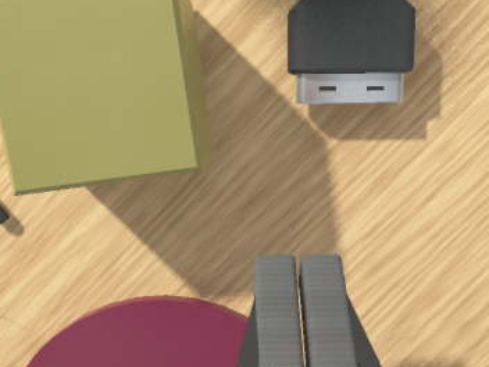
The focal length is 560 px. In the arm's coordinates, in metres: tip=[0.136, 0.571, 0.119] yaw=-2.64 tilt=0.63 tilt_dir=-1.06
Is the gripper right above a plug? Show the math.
Plug: pixel (350, 43)
Spot straight below the gripper: (283, 225)
Offset right in the picture ≈ 0.015 m
Offset up in the picture ≈ 0.046 m
Picture right, in the arm's axes = (cos(yaw), sin(yaw)) = (cos(-2.64), sin(-2.64)) = (-0.877, -0.481)
Picture up, in the arm's axes = (-sin(yaw), cos(yaw)) = (0.481, -0.877)
Move = offset right · picture right + offset up · picture up = 0.015 · (-0.877, -0.481) + 0.046 · (0.481, -0.877) = (0.009, -0.048) m
Goal = tip + move = (0.136, 0.571) + (0.009, -0.048) = (0.145, 0.523) m
Distance to move = √(0.009² + (-0.048)²) = 0.049 m
Lined up (within 0.02 m)? 0.049 ≥ 0.02, so no
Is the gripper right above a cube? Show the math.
Cube: pixel (96, 82)
Spot straight below the gripper: (283, 225)
Offset right in the picture ≈ -0.038 m
Offset up in the picture ≈ 0.036 m
Picture right, in the arm's axes = (cos(yaw), sin(yaw)) = (cos(-2.64), sin(-2.64)) = (-0.877, -0.481)
Picture up, in the arm's axes = (-sin(yaw), cos(yaw)) = (0.481, -0.877)
Move = offset right · picture right + offset up · picture up = -0.038 · (-0.877, -0.481) + 0.036 · (0.481, -0.877) = (0.051, -0.013) m
Goal = tip + move = (0.136, 0.571) + (0.051, -0.013) = (0.187, 0.558) m
Distance to move = √(0.051² + (-0.013)²) = 0.053 m
Lined up (within 0.02 m)? 0.053 ≥ 0.02, so no
